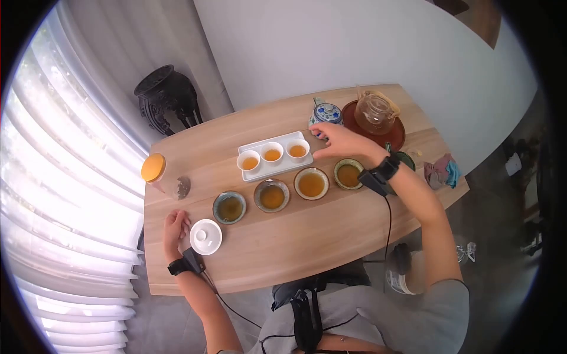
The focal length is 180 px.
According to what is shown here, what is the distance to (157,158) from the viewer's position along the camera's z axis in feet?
1.305

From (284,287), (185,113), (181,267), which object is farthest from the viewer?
(185,113)

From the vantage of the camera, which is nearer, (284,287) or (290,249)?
(290,249)

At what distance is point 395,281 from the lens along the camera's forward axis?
30.12 inches

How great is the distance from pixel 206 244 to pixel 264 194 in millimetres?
197

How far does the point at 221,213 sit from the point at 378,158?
395mm

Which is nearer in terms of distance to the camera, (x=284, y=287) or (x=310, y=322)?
(x=310, y=322)

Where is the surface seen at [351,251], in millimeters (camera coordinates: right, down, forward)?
(189, 185, 394)

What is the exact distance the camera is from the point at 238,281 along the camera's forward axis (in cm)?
39.7

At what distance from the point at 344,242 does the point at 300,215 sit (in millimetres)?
131

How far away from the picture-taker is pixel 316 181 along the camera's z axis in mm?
450

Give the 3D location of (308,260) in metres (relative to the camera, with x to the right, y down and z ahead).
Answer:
(0.081, 0.201, 0.400)

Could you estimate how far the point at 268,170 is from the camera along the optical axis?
1.677ft

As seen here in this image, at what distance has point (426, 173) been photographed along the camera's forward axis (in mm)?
437

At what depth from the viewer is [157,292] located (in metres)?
0.392

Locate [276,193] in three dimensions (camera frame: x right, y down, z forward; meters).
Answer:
(0.005, 0.043, 0.466)

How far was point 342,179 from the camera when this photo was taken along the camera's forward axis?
1.464ft

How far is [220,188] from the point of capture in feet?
1.749

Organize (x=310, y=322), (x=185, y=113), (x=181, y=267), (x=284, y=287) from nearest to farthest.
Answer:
(x=310, y=322) → (x=181, y=267) → (x=284, y=287) → (x=185, y=113)

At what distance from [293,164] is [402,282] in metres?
0.904

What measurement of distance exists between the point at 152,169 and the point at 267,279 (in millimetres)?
399

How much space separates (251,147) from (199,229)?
0.272 meters
